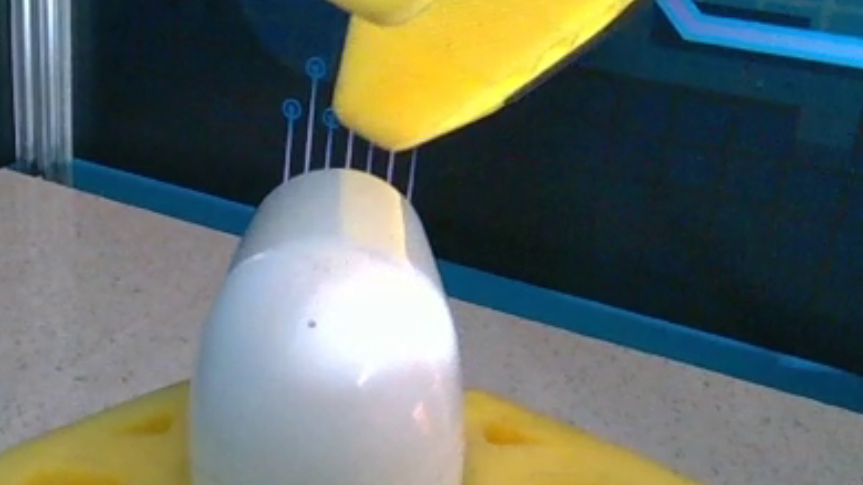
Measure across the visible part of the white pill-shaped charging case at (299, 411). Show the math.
Physical size ≈ 1.9 cm
Edge pixels: (191, 411), (461, 411)
Apparent size = 461 - 191 = 270 px
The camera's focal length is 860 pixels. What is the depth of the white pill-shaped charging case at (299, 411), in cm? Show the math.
Distance from the camera = focal length * physical size / apparent size = 860 * 1.9 / 270 = 6.1 cm
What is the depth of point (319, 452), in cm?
5.6
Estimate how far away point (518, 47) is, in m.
0.15
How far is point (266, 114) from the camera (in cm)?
72.9
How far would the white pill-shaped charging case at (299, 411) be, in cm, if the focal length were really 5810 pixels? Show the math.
Distance from the camera = focal length * physical size / apparent size = 5810 * 1.9 / 270 = 40.9 cm
